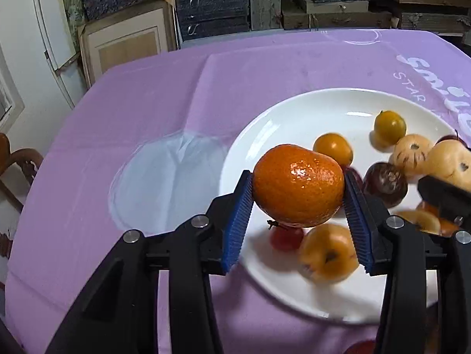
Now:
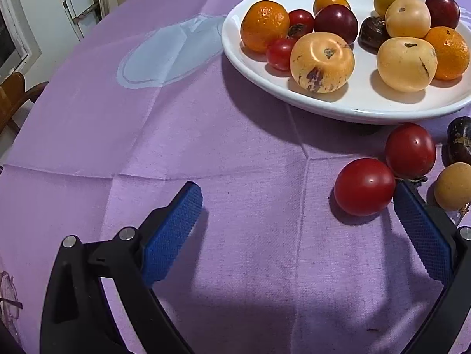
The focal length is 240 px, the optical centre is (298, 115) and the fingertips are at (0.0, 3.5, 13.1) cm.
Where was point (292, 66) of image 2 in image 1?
[301, 266]
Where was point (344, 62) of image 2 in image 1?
[352, 258]
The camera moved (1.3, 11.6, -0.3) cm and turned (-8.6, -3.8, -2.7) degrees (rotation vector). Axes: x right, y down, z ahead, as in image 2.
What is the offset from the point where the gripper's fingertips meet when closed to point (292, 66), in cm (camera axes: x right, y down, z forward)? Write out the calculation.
In image 1: (301, 266)
Lens distortion: too large to triangulate
Depth by eye ≈ 16.2 cm
Right of the camera = (x - centre x) · depth / focal length = (292 - 298) · 16.2 / 240 = -0.4 cm
Down from the camera = (y - centre y) · depth / focal length = (66 - 115) · 16.2 / 240 = -3.3 cm
From the fingertips = (right, down, depth) - fingertips = (-0.4, -3.3, 16.2) - (0.0, 3.5, 13.1) = (-0.4, -6.8, 3.1) cm
If I closed now, would that point be between the fingertips? no
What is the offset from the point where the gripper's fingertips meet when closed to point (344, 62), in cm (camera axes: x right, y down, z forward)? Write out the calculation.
In image 1: (352, 258)
Lens distortion: too large to triangulate
Depth by eye ≈ 15.6 cm
Right of the camera ≈ 3.1 cm
Down from the camera ≈ -3.6 cm
From the fingertips = (right, down, depth) - fingertips = (3.1, -3.6, 15.6) - (0.0, 3.5, 13.1) = (3.1, -7.1, 2.5) cm
If I closed now, would that point be between the fingertips? no
